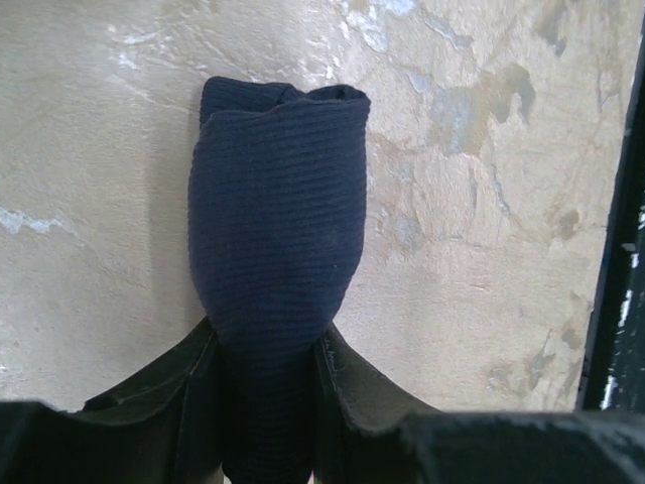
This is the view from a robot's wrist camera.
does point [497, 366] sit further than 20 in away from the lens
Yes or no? No
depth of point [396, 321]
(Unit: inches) Maybe 7.0 in.
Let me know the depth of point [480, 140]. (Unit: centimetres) The depth is 17.2 cm.
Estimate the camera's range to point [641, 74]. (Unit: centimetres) The depth is 19.3 cm.
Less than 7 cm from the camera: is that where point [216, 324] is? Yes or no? No
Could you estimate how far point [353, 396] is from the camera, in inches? Approximately 3.0 in.
